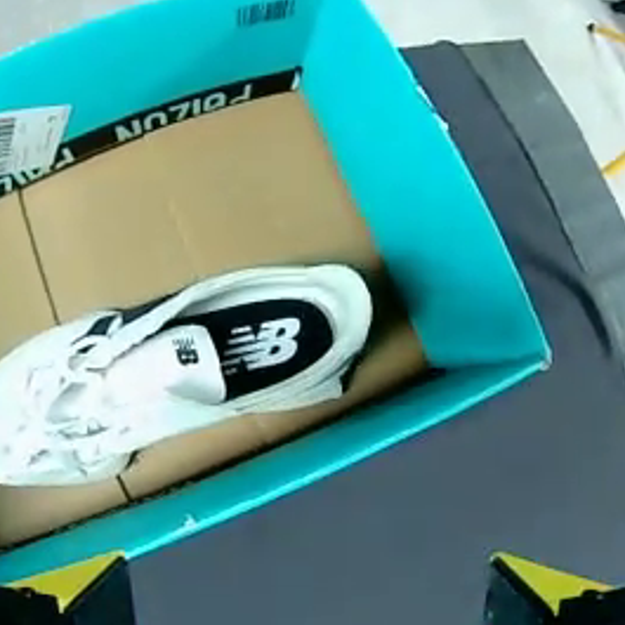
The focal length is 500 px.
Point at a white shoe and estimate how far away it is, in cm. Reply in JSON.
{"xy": [116, 380], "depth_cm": 26.8}
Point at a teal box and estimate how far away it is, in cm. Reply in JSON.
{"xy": [130, 71], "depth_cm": 26.9}
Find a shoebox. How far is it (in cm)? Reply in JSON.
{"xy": [189, 137], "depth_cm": 36.3}
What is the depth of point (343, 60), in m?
0.29
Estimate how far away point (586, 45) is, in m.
1.40
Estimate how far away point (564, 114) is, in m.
0.44
